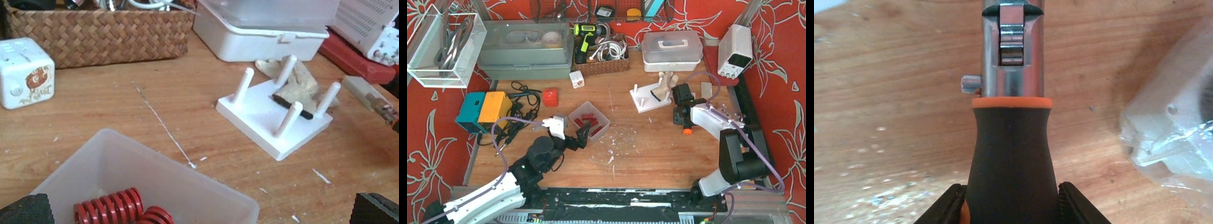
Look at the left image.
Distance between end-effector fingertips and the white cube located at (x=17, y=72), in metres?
roughly 0.303 meters

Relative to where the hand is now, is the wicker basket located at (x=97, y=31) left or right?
left

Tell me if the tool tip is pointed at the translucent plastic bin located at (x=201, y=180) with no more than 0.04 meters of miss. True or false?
false

